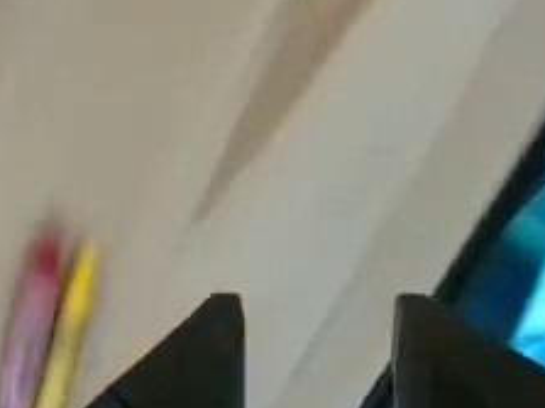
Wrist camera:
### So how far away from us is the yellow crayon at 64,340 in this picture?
18.7 cm.

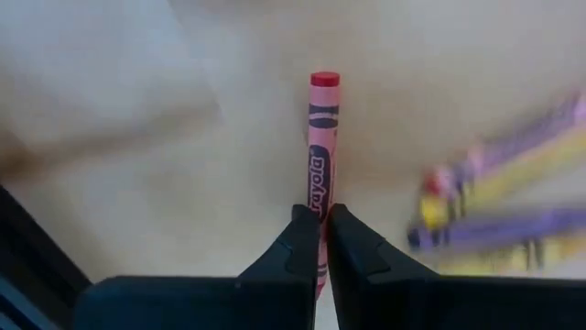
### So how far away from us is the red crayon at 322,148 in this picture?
9.2 cm.

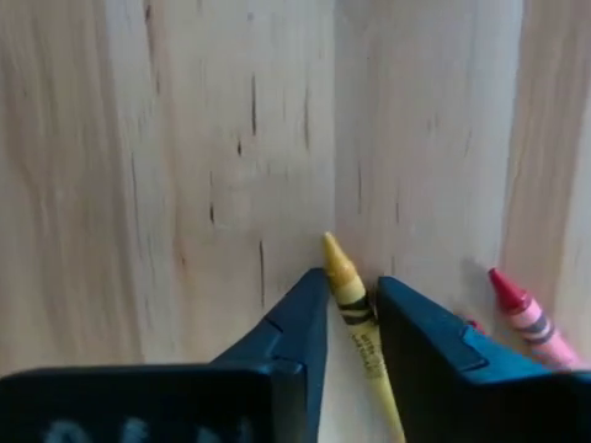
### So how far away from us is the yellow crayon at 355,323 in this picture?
10.0 cm.

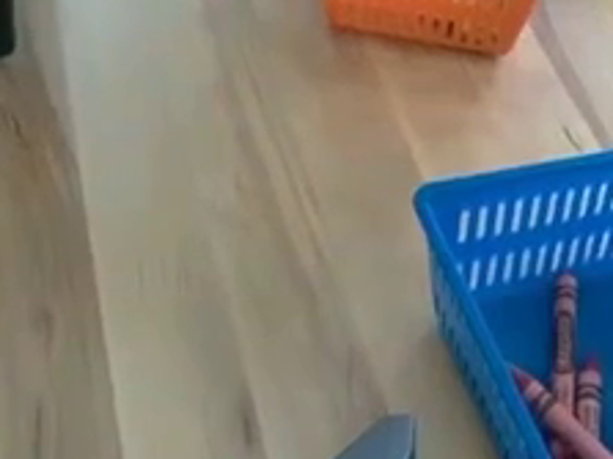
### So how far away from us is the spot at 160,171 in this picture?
38.0 cm.

